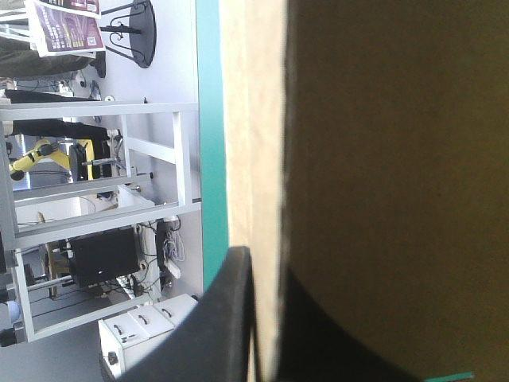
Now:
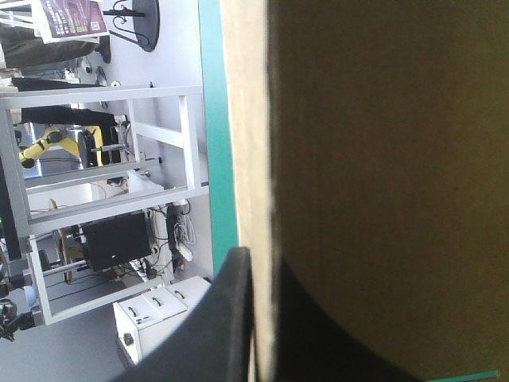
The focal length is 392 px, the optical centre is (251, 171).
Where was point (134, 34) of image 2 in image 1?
[130, 50]
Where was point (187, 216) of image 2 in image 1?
[177, 233]
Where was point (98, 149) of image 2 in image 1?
[89, 162]
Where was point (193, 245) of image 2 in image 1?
[182, 262]
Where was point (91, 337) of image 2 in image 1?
[74, 355]
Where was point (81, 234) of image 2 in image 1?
[68, 248]
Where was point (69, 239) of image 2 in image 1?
[56, 253]
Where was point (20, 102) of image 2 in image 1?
[12, 114]
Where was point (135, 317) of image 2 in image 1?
[120, 335]
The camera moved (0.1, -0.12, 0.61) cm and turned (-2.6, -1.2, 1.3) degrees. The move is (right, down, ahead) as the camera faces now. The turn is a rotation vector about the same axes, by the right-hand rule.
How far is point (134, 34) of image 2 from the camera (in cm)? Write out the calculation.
Match in image 1: (130, 50)
Lens distortion: small
With the camera's turn undone = (130, 50) rotated by (2.6, 1.2, -1.3) degrees = (134, 34)
Disparity in x = 134 - 134 = 0 px, too small to triangulate
Depth ≈ 268.4 cm
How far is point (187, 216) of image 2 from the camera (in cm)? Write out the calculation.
Match in image 1: (177, 233)
Lens distortion: small
With the camera's turn undone = (177, 233) rotated by (2.6, 1.2, -1.3) degrees = (187, 216)
Disparity in x = 187 - 187 = 0 px, too small to triangulate
Depth ≈ 261.0 cm
